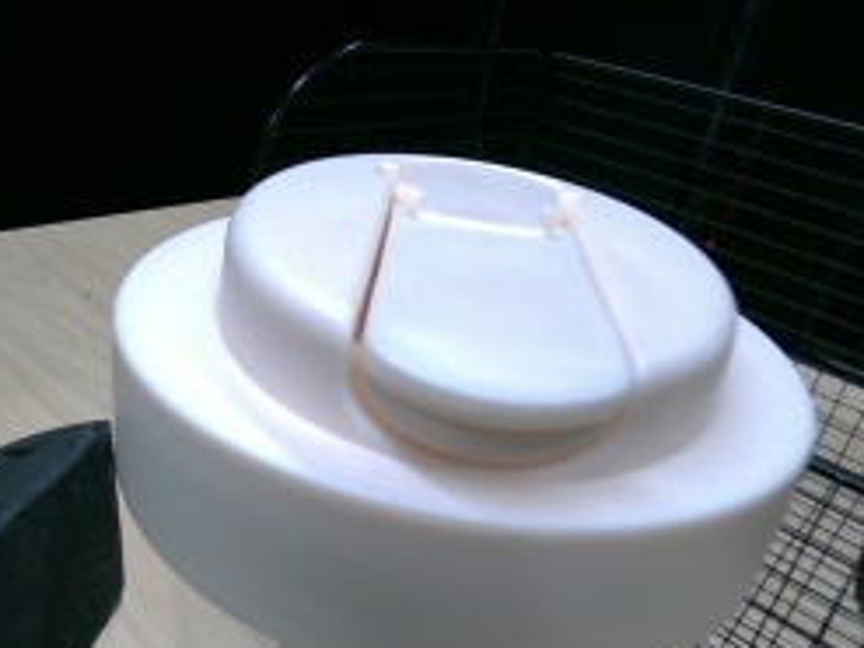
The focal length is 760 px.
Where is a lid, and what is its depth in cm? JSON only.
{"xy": [466, 422], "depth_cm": 6.6}
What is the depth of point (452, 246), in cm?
9.1
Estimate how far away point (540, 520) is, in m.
0.065
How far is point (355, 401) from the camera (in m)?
0.070
